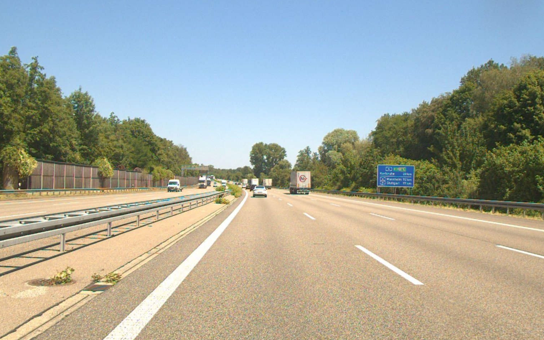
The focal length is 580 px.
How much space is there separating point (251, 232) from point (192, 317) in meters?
12.1

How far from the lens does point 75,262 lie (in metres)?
11.2

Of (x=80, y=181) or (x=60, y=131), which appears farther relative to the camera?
(x=80, y=181)

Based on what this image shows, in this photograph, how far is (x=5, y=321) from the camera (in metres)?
6.47

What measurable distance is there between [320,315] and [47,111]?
70551 millimetres

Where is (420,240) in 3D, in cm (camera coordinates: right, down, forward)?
(421, 189, 1637)

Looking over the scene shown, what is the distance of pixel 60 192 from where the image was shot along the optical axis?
2605 inches

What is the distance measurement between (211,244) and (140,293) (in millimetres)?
6912

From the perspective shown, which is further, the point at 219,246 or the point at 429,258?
the point at 219,246

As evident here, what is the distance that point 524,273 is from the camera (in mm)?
10175

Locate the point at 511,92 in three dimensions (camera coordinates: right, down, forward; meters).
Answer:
(31.82, -9.75, 76.98)

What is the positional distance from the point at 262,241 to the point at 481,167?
34739mm

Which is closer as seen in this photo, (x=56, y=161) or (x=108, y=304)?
(x=108, y=304)

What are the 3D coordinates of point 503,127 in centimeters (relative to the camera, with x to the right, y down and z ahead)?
(2972, -515, 7420)

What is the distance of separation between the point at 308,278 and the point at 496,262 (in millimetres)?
4394

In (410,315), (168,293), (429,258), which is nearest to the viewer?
(410,315)

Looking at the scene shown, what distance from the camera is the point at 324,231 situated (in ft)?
62.9

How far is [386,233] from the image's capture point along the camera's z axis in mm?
18756

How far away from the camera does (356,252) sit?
1328cm

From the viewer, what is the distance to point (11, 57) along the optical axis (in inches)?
2535

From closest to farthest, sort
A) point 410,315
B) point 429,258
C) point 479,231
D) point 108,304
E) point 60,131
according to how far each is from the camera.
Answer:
point 410,315 < point 108,304 < point 429,258 < point 479,231 < point 60,131

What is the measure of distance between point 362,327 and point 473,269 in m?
5.24

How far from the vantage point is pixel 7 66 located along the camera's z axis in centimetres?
6124
